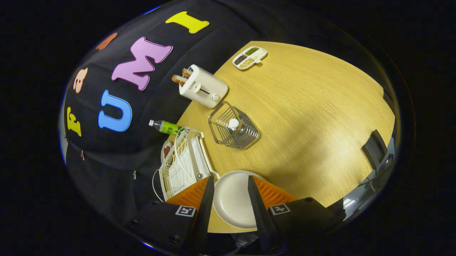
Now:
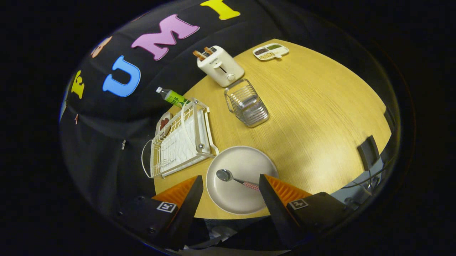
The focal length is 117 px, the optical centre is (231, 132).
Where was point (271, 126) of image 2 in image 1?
[264, 144]
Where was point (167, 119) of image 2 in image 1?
[169, 147]
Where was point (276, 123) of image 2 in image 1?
[269, 139]
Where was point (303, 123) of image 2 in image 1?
[297, 134]
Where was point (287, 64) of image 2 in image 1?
[268, 68]
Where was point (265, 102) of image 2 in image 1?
[254, 119]
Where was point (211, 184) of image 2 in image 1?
[219, 207]
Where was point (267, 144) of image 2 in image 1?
[264, 164]
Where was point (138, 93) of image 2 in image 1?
[134, 127]
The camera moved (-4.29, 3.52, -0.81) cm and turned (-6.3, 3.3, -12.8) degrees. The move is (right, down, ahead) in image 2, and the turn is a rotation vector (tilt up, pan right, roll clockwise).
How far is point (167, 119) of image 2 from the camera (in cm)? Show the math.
Match in image 1: (169, 147)
Lens distortion: too large to triangulate
Estimated depth: about 66.5 cm
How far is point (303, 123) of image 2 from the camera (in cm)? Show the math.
Match in image 1: (297, 134)
Lens distortion: too large to triangulate
Estimated depth: about 23.1 cm
